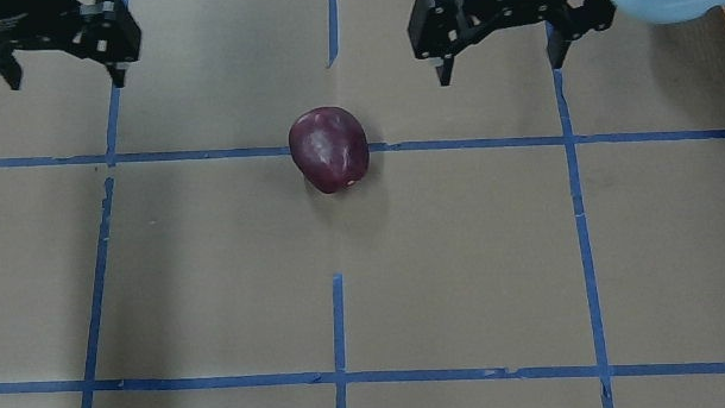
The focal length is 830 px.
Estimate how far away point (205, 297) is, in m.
0.827
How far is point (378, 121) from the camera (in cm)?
89.6
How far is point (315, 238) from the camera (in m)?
0.843
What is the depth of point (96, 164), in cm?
89.6
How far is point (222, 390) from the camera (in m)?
0.791
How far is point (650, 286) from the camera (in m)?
0.806
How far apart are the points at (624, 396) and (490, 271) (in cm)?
16.6
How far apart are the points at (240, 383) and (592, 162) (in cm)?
42.3
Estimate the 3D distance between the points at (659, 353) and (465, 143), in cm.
27.7
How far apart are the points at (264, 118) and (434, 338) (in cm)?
29.5
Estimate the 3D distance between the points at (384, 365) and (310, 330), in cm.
7.8
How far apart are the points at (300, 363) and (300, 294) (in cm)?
6.7
